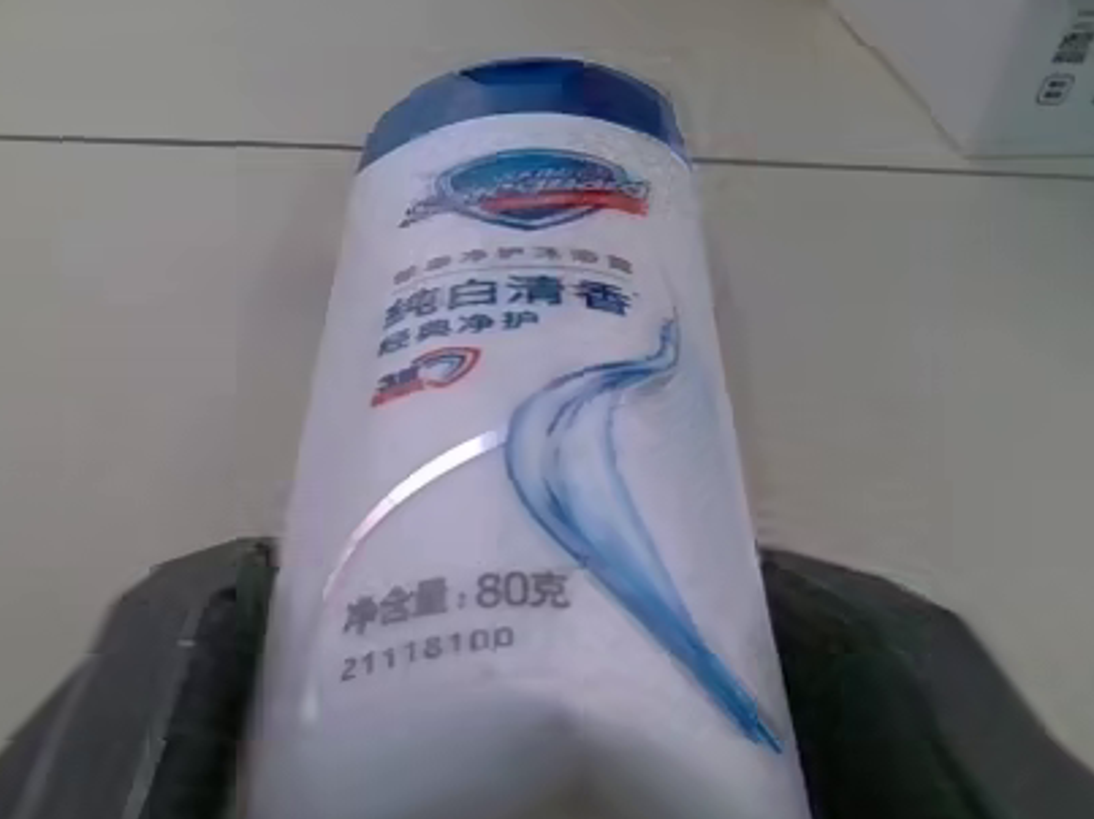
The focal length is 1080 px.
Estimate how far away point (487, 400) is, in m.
0.089
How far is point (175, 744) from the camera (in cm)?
6.7
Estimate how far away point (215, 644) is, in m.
0.079
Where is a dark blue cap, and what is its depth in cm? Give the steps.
Position in the image: (503, 88)
Opposite edges: (384, 115), (669, 102)
Apparent span = sqrt((669 - 384)^2 + (115 - 102)^2) = 285 px
Real span: about 3.9 cm
Depth = focal length * real span / apparent span = 1080 * 3.9 / 285 = 14.8 cm
